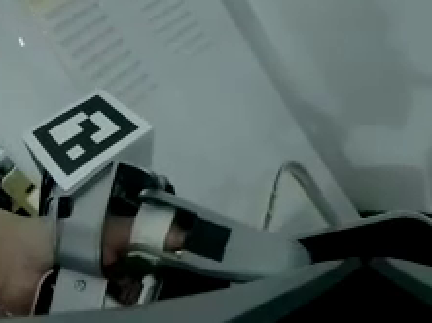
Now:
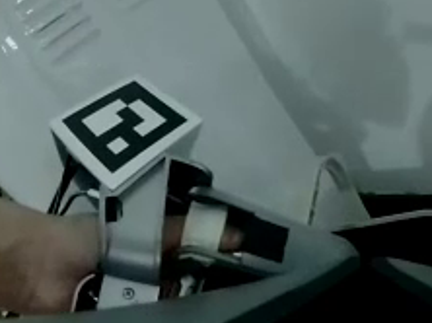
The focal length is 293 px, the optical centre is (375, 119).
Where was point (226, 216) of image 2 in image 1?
moved
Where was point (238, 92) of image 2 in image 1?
[271, 129]
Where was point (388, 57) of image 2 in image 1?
[402, 99]
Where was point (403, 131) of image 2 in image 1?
[414, 159]
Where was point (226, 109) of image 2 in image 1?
[262, 145]
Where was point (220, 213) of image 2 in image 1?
moved
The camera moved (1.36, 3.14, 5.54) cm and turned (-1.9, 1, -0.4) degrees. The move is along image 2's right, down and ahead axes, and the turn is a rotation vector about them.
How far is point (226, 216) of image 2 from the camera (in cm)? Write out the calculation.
In image 1: it moved, so can't triangulate
Depth ≈ 14.6 cm
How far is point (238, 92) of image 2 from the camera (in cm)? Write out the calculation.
In image 1: (271, 129)
Lens distortion: too large to triangulate
Depth ≈ 31.9 cm
